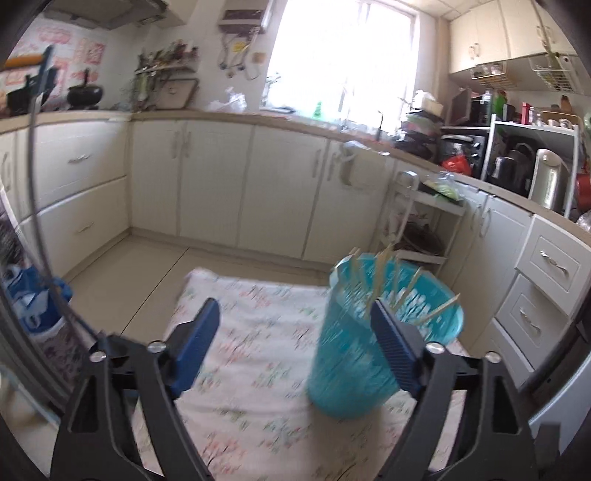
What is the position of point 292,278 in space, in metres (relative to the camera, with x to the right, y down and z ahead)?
(-0.008, 0.203, 1.229)

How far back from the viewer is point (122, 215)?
107.7 cm

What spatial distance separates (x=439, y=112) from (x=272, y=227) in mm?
1395

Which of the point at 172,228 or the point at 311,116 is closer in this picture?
the point at 172,228

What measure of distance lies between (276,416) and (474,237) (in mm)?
1107

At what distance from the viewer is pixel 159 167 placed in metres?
1.048

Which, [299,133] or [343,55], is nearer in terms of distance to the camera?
[299,133]

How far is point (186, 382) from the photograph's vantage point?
63 millimetres

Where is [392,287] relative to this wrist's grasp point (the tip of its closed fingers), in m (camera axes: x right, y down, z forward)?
(0.108, 0.016, 0.099)

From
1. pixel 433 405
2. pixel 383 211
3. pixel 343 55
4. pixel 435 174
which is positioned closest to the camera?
pixel 433 405

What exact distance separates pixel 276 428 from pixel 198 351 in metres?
0.181

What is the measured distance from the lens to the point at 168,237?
1224 mm

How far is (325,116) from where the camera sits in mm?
1465

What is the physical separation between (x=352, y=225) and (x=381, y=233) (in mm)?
172

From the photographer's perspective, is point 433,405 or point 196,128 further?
point 196,128

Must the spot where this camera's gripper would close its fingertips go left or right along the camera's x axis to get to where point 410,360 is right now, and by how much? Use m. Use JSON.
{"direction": "right", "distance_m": 0.042}

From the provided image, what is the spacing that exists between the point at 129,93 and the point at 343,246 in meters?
1.921

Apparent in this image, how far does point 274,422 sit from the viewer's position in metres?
0.183

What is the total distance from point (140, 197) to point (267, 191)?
0.782 metres

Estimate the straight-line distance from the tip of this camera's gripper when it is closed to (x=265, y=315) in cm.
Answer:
23.0

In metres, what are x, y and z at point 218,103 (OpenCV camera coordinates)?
(-0.423, -0.768, 1.058)

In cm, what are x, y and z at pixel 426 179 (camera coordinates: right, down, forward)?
(66.4, -30.4, 96.8)

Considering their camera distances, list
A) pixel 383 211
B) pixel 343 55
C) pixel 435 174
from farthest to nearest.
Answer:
pixel 343 55 > pixel 383 211 > pixel 435 174

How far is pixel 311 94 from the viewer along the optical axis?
4.590ft

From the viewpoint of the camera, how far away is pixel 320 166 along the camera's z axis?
3.508 ft

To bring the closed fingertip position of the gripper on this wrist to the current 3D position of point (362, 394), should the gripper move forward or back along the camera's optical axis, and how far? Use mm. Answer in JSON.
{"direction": "forward", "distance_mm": 33}

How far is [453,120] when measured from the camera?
1.194 m
